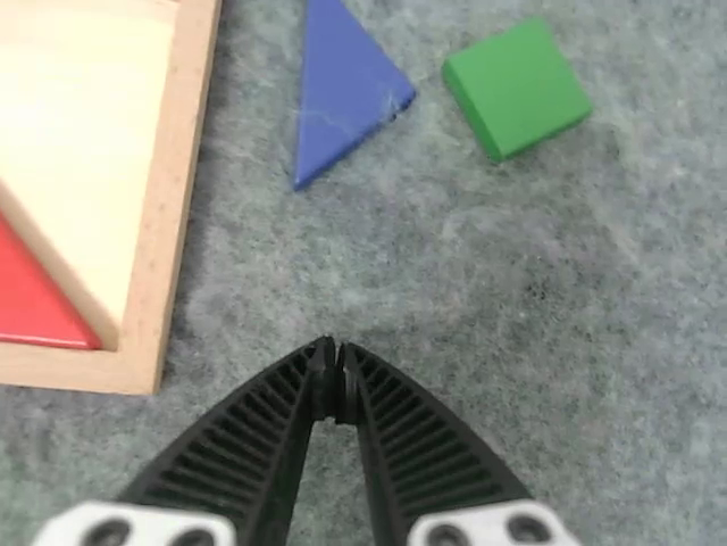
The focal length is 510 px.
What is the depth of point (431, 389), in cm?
15.2
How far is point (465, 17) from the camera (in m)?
0.175
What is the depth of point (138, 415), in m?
0.138
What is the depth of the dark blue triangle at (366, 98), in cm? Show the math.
Physical span ≈ 3.4 cm
Opposite edges: (301, 93), (409, 102)
Span in the image = √((409 − 301)² + (102 − 93)²) = 108 px
Depth = focal length × physical span ÷ span in the image = 510 × 3.4 ÷ 108 = 16.1 cm
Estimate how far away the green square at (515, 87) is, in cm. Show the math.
Physical span ≈ 3.9 cm
Opposite edges: (464, 114), (567, 61)
Span in the image = √((567 − 464)² + (114 − 61)²) = 116 px
Depth = focal length × physical span ÷ span in the image = 510 × 3.9 ÷ 116 = 17.1 cm
